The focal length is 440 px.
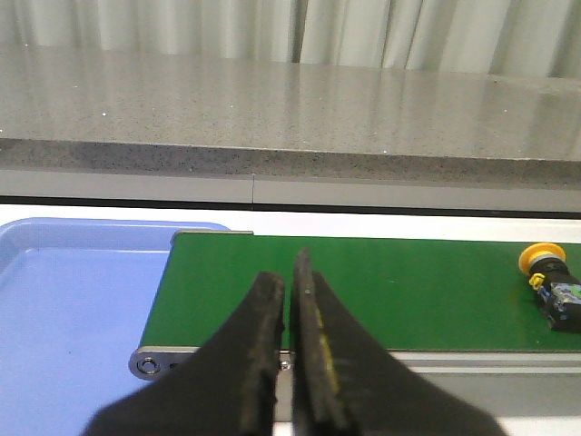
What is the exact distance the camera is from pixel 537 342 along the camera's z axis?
1.095ft

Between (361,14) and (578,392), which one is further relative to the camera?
(361,14)

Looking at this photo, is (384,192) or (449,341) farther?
(384,192)

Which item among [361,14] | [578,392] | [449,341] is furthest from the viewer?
[361,14]

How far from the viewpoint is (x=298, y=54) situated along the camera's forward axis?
1157 mm

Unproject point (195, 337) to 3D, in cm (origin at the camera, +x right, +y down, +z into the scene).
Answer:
(-6.8, 10.0, 32.0)

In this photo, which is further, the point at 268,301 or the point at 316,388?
the point at 268,301

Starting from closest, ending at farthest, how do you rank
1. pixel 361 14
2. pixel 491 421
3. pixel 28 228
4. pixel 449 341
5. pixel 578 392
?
pixel 491 421 < pixel 449 341 < pixel 578 392 < pixel 28 228 < pixel 361 14

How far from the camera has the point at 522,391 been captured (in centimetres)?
37.8

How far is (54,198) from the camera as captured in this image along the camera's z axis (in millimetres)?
606

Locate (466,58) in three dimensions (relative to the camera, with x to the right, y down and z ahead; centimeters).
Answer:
(45.8, -36.4, 117.4)

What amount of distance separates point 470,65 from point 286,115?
0.686 m

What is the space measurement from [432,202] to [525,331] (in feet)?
1.010

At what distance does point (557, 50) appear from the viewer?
1.156 m

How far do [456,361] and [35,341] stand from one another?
0.346 m

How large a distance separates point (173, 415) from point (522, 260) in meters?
0.422

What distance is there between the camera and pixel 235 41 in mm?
1112

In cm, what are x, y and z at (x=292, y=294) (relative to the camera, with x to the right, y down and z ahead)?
(0.0, 2.6, 11.7)

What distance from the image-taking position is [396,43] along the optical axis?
112.6 cm

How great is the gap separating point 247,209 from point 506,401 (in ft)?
1.266

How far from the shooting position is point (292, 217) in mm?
616

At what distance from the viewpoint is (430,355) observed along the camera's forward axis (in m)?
0.321

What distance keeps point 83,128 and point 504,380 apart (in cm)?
57.2
